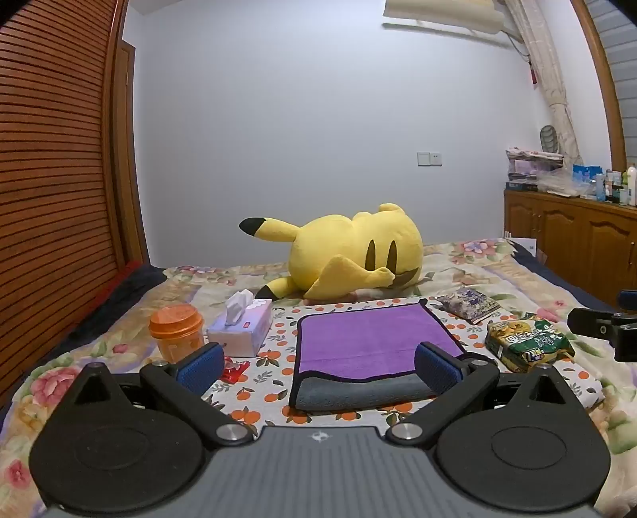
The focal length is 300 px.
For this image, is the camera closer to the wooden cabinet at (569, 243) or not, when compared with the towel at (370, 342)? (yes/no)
no
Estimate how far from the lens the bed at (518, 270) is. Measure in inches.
About 34.5 inches.
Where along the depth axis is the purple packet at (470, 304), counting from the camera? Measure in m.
Around 0.590 metres.
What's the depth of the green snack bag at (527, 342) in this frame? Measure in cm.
Somewhere near 39.2 centimetres.
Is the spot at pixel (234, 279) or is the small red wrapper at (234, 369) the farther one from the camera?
It would be the spot at pixel (234, 279).
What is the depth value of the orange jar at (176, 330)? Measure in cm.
Maybe 35.5 centimetres.
